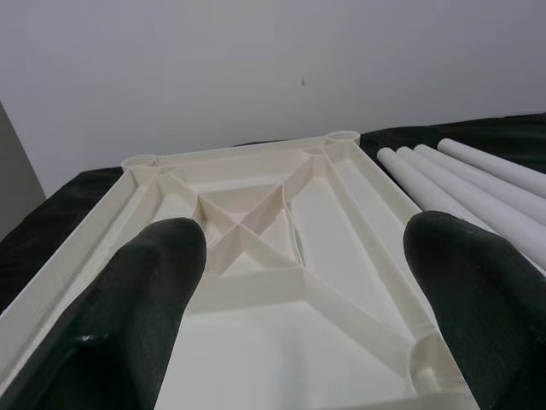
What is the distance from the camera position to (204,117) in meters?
0.648

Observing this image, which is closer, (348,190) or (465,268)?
(465,268)

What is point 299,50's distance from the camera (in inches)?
23.91

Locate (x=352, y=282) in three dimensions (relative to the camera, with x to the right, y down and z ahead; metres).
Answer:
(0.062, 0.063, 0.281)

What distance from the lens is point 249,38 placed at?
588 mm

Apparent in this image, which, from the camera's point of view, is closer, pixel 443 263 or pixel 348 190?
pixel 443 263

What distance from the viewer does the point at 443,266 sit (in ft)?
0.274

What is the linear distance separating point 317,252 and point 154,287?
0.869 ft

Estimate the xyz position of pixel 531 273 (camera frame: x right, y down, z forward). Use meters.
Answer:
(0.048, 0.013, 0.063)

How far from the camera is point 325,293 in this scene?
0.858 ft

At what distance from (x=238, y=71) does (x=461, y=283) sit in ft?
1.998

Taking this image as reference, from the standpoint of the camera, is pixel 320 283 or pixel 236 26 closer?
pixel 320 283

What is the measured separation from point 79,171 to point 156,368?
723 millimetres

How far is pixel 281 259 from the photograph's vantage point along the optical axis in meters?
0.290

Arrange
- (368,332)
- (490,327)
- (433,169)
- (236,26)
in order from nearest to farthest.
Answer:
(490,327) < (368,332) < (433,169) < (236,26)

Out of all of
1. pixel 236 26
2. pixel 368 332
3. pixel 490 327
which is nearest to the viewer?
pixel 490 327

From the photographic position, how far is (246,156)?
20.91 inches

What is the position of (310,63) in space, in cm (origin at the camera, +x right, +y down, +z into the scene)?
(6.1, -26.1, 62.1)

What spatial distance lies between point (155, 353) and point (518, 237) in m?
0.342

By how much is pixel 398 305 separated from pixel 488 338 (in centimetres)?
19.2

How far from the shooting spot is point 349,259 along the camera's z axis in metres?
0.310

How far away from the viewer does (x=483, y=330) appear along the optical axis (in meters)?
0.068
